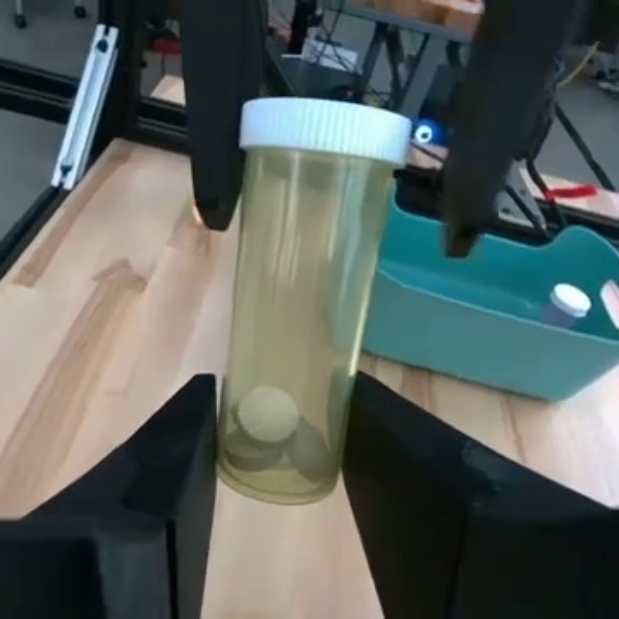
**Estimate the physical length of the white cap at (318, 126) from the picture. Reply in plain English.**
Around 25 mm long.

